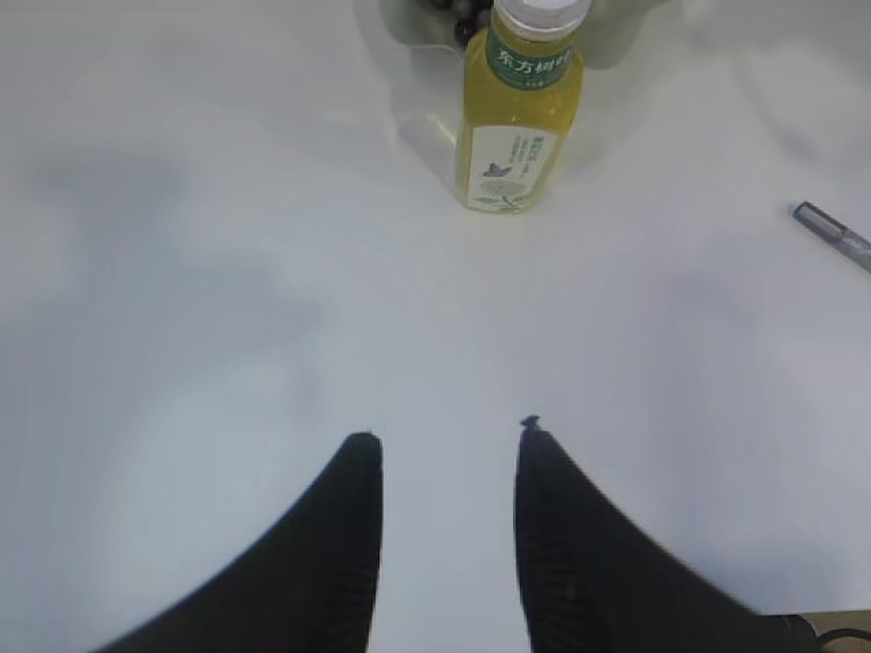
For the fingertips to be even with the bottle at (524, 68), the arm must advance 0.225 meters.
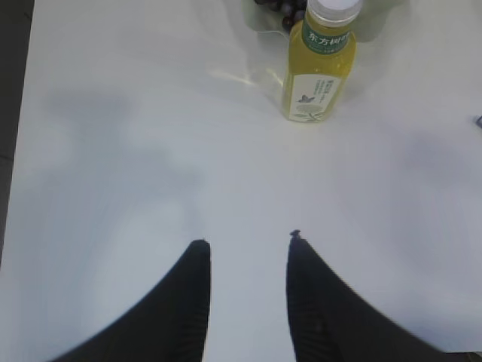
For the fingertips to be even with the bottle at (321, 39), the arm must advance 0.221 meters.
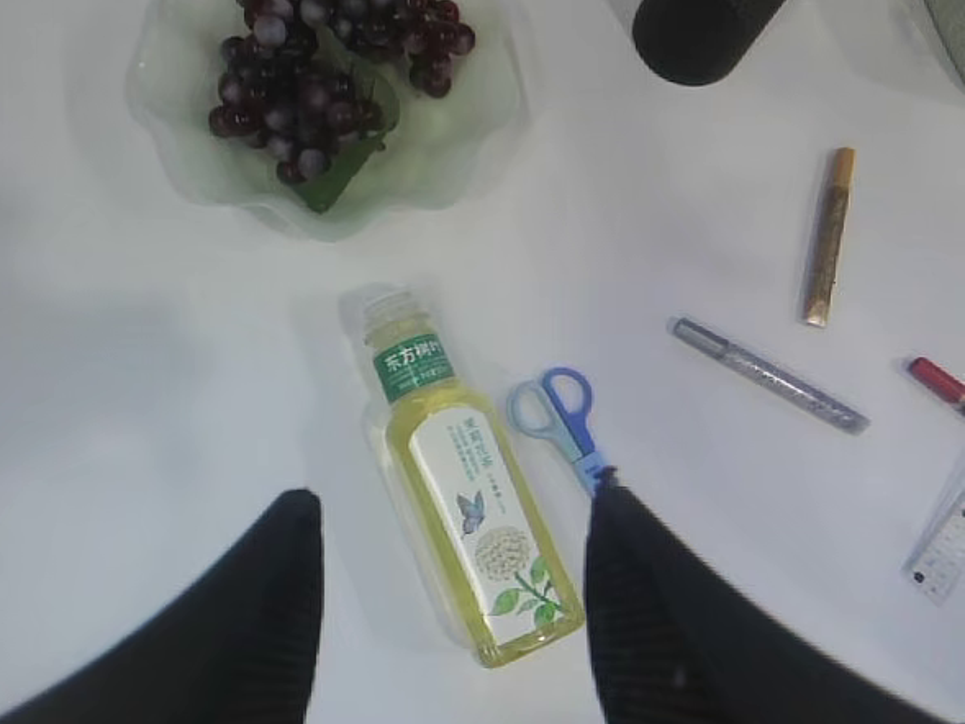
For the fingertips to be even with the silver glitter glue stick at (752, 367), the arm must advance 0.361 meters.
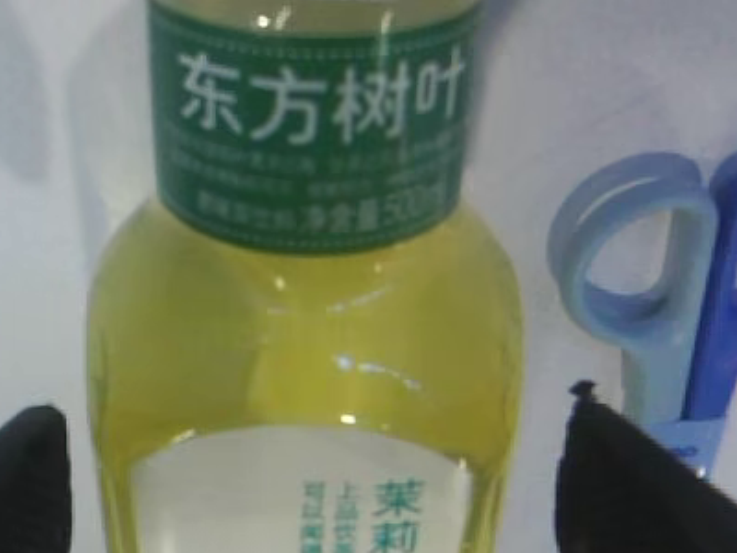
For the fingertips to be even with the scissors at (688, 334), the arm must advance 0.052 meters.
